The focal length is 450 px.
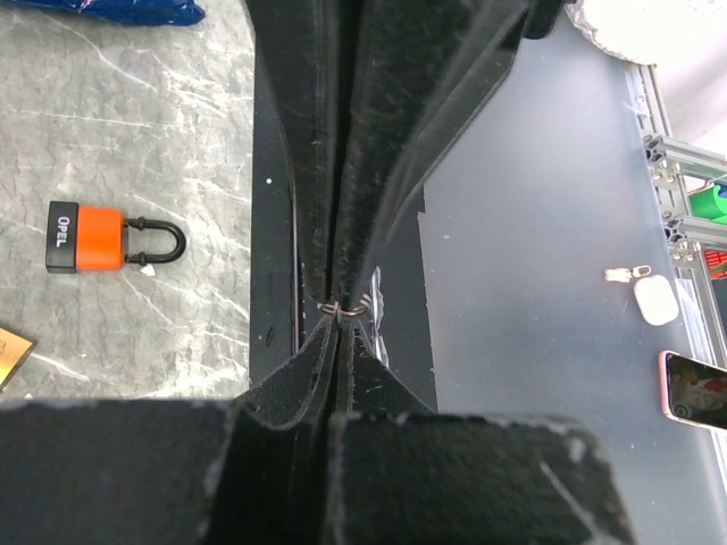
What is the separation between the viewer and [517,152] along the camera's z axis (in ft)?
1.660

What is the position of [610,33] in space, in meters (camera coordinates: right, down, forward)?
(0.344, -0.335, 0.608)

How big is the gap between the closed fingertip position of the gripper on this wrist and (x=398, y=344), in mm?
237

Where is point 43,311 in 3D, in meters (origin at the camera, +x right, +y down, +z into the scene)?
(-0.206, 0.024, 0.285)

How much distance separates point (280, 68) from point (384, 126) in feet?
0.066

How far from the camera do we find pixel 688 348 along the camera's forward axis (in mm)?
548

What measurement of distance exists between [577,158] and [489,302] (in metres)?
0.254

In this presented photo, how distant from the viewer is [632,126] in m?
0.625

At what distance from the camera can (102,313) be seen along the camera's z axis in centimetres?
29.8

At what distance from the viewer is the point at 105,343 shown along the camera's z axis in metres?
0.294

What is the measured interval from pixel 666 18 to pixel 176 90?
0.636 meters

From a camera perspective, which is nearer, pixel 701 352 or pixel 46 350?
pixel 46 350

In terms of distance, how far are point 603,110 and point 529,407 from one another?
432 millimetres

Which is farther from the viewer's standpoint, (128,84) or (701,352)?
(701,352)

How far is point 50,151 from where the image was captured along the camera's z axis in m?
0.310

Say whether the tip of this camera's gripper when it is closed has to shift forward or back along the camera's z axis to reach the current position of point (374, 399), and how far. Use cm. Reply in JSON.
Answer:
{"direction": "back", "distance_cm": 6.7}

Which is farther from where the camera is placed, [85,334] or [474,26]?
[85,334]

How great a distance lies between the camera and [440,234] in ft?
1.406

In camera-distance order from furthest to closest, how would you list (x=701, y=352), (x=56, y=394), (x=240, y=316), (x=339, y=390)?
(x=701, y=352) > (x=240, y=316) > (x=56, y=394) > (x=339, y=390)

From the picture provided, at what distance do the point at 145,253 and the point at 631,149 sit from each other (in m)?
0.622

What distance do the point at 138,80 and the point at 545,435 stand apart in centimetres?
40.6

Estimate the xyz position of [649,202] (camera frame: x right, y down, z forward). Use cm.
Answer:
(38.7, -9.8, 59.3)

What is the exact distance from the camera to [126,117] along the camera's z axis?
0.338 meters

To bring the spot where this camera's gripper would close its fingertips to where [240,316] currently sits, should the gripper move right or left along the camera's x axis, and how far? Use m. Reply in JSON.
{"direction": "left", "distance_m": 0.086}

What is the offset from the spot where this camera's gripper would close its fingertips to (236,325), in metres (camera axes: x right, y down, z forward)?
(-0.088, 0.020, 0.183)

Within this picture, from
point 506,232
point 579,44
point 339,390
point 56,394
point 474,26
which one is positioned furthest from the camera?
point 579,44

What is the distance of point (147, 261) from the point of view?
31.4 centimetres
